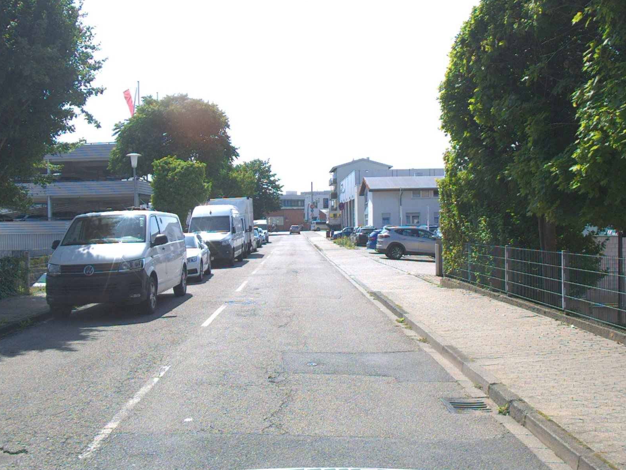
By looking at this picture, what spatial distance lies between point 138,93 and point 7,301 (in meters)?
44.1

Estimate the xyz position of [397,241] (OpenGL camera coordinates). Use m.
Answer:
(4.35, -0.33, -32.98)

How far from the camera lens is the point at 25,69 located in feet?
39.2

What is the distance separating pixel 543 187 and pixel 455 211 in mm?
4802

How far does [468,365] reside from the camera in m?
7.16

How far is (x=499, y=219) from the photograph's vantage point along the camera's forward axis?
13.2 metres

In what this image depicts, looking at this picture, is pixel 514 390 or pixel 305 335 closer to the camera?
pixel 514 390

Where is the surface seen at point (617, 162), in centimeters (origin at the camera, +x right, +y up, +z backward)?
(396, 90, -834)

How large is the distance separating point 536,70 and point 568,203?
6.61 feet

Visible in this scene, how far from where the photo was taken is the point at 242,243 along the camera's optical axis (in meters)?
31.3

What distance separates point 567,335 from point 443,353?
1604 mm

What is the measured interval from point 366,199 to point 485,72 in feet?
219

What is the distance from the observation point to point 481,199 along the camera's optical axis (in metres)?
14.0

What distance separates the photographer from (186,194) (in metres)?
37.7

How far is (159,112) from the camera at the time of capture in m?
48.2

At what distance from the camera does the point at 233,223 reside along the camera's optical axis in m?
28.5

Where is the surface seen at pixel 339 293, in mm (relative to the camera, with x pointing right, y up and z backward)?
(644, -1385, -15827)

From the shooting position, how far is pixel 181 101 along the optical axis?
50.2 metres

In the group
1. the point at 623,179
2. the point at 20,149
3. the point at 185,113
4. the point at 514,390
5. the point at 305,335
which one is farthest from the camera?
the point at 185,113

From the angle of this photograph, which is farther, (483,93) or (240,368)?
(483,93)

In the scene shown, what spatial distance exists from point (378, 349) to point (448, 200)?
819 centimetres

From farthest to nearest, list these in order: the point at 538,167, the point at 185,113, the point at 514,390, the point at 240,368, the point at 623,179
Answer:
the point at 185,113 > the point at 538,167 > the point at 623,179 > the point at 240,368 > the point at 514,390

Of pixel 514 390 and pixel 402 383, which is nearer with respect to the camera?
pixel 514 390
